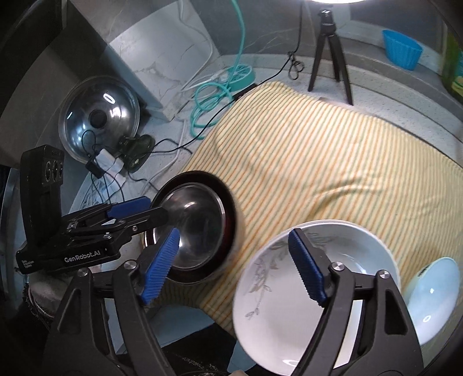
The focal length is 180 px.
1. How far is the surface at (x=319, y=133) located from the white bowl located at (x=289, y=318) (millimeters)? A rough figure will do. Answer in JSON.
{"answer_mm": 273}
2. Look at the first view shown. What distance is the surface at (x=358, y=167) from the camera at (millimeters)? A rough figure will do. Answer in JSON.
{"answer_mm": 214}
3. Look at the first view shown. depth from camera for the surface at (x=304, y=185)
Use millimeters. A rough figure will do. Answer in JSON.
{"answer_mm": 235}
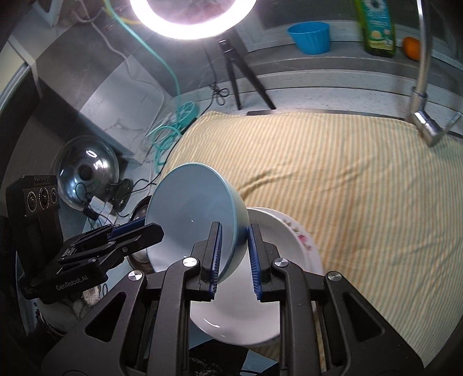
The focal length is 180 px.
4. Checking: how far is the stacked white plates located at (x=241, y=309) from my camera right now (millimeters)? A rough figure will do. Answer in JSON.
{"answer_mm": 199}
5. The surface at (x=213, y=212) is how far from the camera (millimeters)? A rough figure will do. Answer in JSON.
{"answer_mm": 161}
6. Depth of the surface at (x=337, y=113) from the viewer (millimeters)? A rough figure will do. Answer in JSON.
{"answer_mm": 311}
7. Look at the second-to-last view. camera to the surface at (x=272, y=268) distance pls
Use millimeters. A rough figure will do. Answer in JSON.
{"answer_mm": 179}
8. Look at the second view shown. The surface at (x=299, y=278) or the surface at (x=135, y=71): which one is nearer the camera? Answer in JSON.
{"answer": "surface at (x=299, y=278)"}
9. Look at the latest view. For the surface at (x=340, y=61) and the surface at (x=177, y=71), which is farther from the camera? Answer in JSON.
{"answer": "surface at (x=177, y=71)"}
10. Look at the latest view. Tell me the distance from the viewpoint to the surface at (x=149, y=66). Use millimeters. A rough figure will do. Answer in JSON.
{"answer_mm": 516}
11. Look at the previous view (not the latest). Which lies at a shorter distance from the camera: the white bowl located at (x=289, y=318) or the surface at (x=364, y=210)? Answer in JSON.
{"answer": "white bowl located at (x=289, y=318)"}
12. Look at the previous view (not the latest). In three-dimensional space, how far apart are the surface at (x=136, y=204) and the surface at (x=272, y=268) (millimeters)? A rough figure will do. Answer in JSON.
{"answer_mm": 180}
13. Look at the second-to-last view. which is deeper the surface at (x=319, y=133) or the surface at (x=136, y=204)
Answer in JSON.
{"answer": "surface at (x=319, y=133)"}
